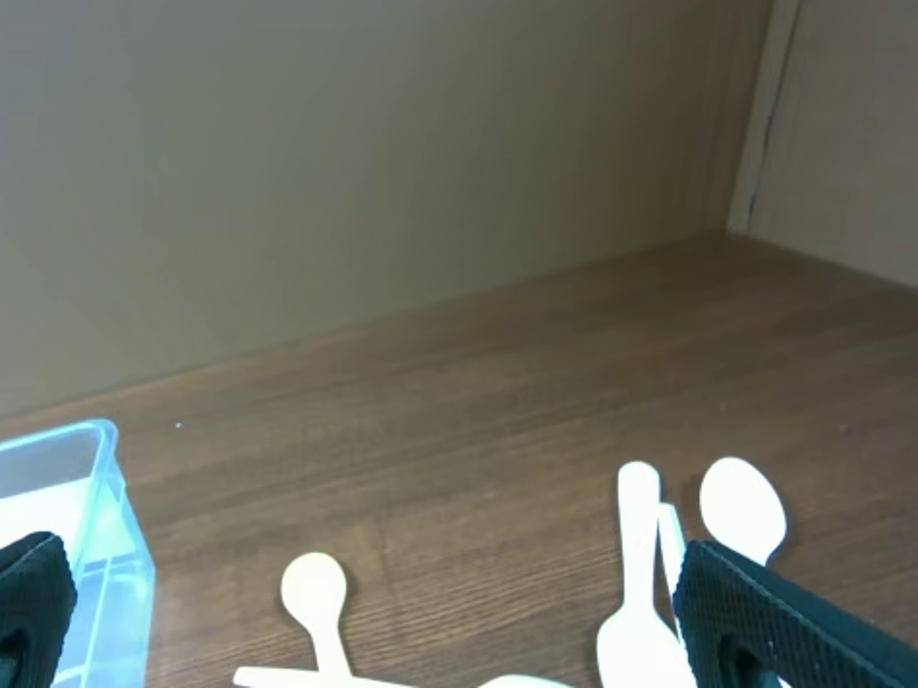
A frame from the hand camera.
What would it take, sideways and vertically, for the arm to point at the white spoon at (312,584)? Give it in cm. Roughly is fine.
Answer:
Left: 3 cm, down: 19 cm
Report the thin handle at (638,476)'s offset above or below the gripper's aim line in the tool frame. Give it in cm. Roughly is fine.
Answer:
Down: 16 cm
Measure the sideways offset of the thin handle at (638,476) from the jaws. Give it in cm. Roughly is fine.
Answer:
Right: 15 cm
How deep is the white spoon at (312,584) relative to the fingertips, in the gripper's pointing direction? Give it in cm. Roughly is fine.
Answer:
18 cm
